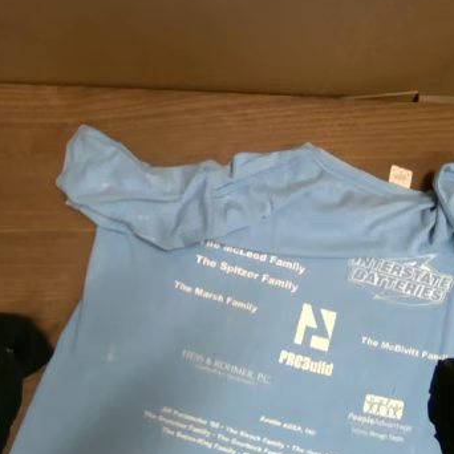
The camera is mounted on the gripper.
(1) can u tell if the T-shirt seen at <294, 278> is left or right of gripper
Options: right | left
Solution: right
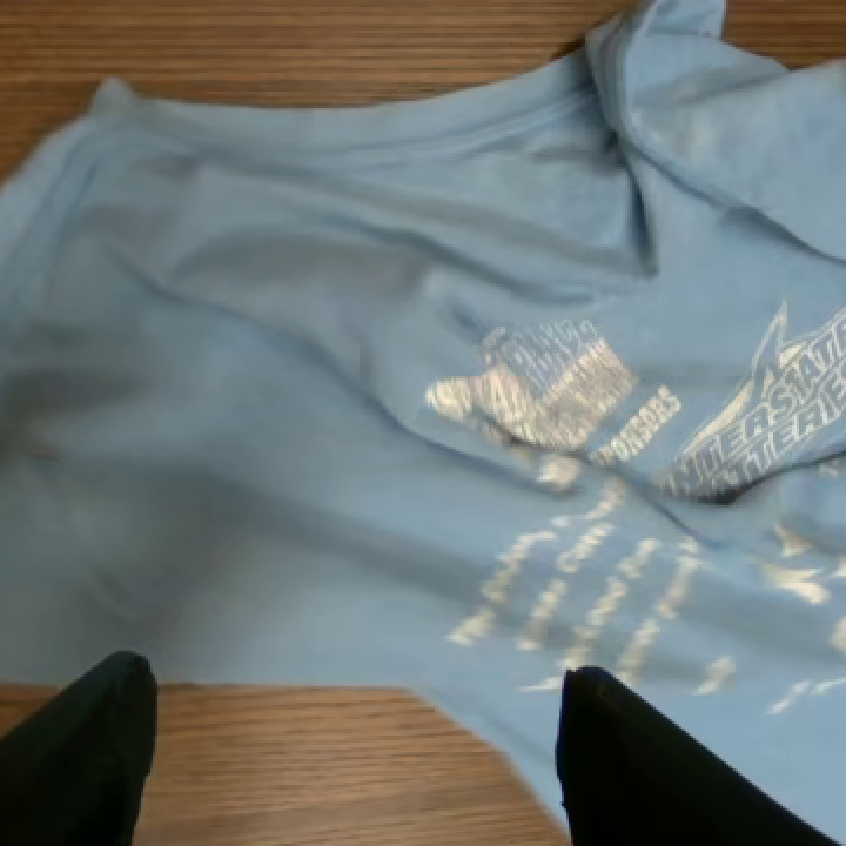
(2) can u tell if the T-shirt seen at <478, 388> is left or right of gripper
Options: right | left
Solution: right
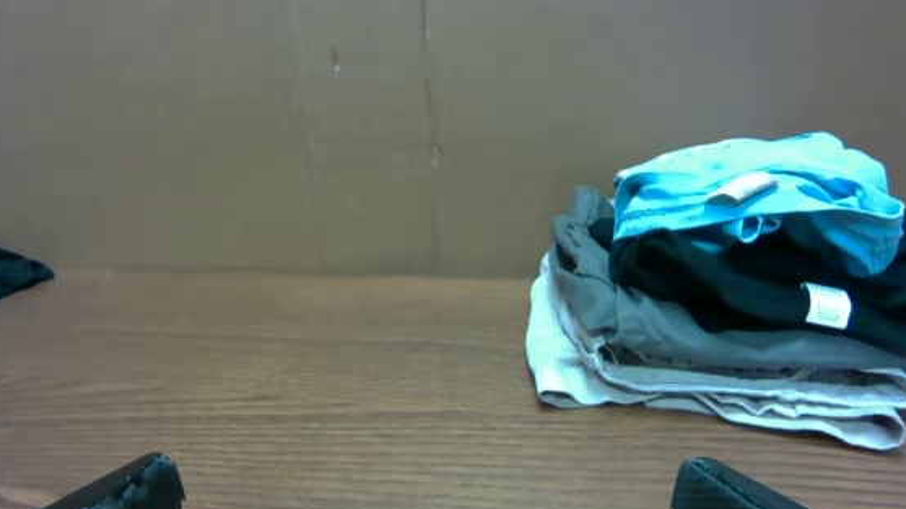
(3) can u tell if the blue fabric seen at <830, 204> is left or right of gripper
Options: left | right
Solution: right
